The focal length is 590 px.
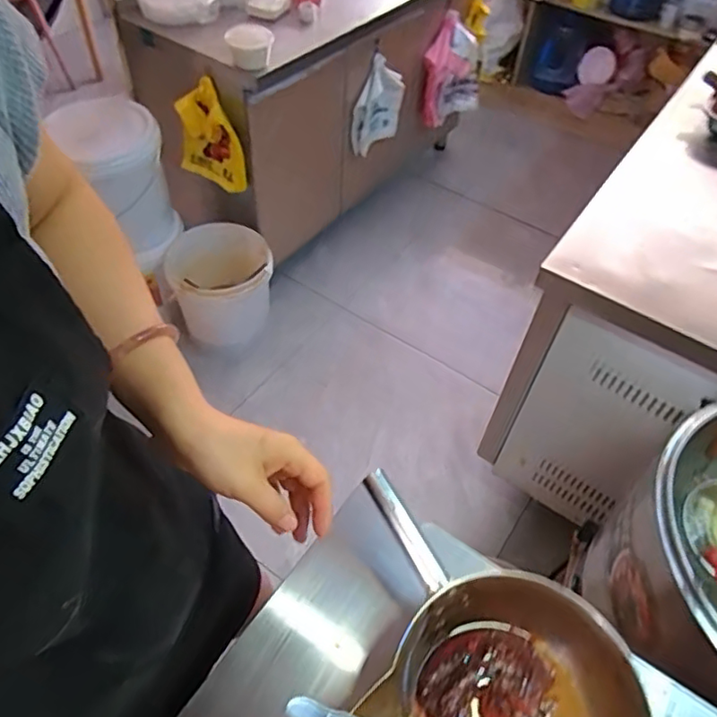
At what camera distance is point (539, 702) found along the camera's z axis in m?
0.55

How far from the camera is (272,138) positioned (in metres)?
1.95

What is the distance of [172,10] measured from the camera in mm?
1567

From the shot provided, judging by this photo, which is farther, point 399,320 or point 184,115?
point 399,320

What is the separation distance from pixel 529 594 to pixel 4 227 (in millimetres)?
515

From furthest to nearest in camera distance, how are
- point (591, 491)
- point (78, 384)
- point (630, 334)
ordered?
point (591, 491) > point (630, 334) > point (78, 384)

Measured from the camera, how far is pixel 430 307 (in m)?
2.12

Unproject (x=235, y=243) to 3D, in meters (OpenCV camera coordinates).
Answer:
(-0.371, -0.347, 1.777)

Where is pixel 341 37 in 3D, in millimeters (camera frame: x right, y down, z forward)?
(-49, -902, 1655)

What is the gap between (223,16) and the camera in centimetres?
166.0

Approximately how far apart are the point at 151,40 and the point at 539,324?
1.31 metres

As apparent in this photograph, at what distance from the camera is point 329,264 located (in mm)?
2182

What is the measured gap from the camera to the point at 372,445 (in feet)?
5.72

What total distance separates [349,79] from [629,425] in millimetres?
1389

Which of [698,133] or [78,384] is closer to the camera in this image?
[78,384]

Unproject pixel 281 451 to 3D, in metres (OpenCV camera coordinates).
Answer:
(-0.059, 0.071, 0.452)

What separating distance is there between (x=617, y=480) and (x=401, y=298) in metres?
1.11

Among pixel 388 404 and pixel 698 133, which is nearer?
pixel 698 133

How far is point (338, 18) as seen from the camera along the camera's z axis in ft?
5.58

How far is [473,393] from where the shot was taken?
1825 mm

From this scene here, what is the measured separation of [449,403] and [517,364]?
61.7 cm

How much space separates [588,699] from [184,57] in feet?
5.41

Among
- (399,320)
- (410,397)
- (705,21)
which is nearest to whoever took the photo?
(410,397)
